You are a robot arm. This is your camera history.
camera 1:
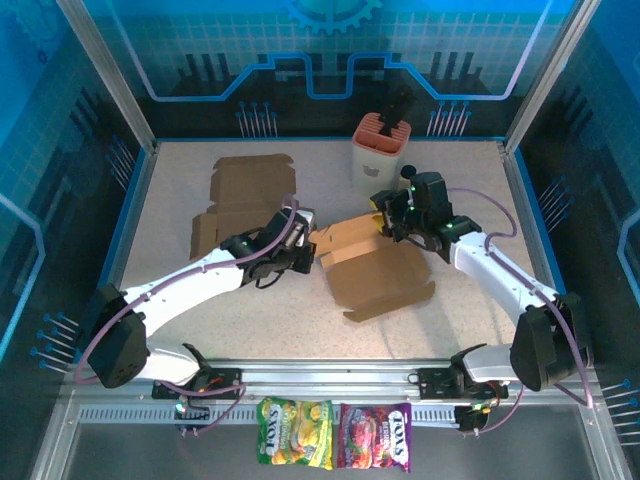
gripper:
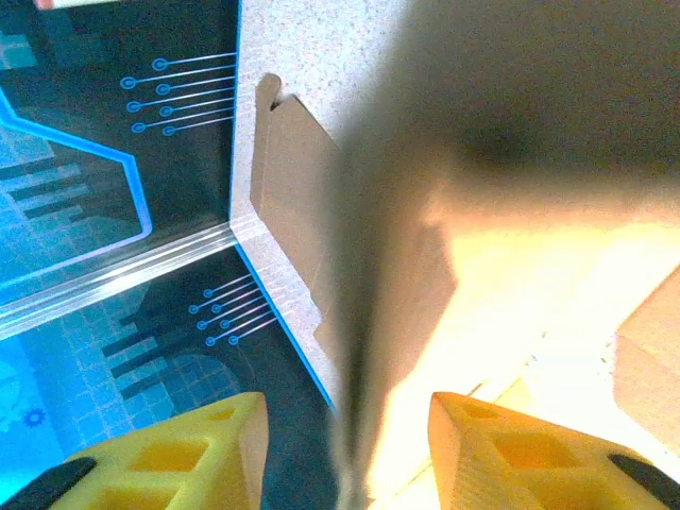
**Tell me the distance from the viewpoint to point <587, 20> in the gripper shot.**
0.177 m.

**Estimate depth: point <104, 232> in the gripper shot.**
0.691 m.

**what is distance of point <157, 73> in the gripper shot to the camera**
0.499 m.

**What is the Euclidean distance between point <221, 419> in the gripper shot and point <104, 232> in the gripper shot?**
0.722 m.

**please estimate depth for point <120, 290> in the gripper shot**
0.791 m.

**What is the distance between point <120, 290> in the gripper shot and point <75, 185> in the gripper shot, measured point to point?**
0.275 m.

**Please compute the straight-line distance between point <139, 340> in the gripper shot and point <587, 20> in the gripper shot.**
0.797 m.

